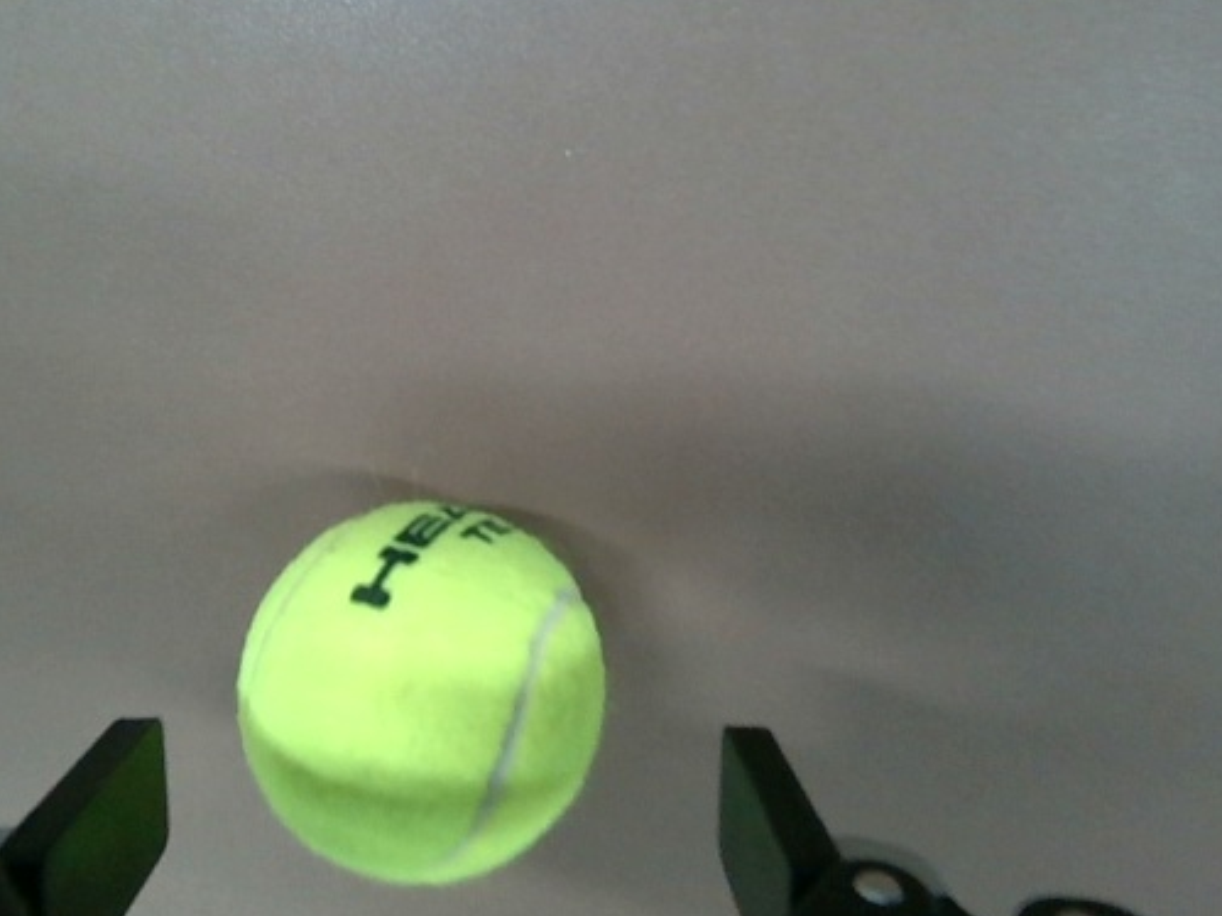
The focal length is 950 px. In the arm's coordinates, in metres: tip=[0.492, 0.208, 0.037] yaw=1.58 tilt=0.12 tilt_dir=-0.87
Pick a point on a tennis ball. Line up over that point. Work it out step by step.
Tennis ball: pixel (422, 664)
Where the gripper would land: (450, 745)
Error right in the image ≈ -0.001 m
Error up in the image ≈ 0.025 m
Image right, in the arm's axes = (cos(yaw), sin(yaw)) = (cos(1.58), sin(1.58)) = (-0.009, 1.000)
Image up, in the arm's axes = (-sin(yaw), cos(yaw)) = (-1.000, -0.009)
Move = error right * image right + error up * image up = -0.001 * (-0.009, 1.000) + 0.025 * (-1.000, -0.009) = (-0.025, -0.001) m
Goal = tip + move = (0.492, 0.208) + (-0.025, -0.001) = (0.467, 0.207) m
Length of the move = sqrt((-0.025)^2 + (-0.001)^2) = 0.025 m
Lined up before the move (within 0.02 m)? 0.025 >= 0.02, so no
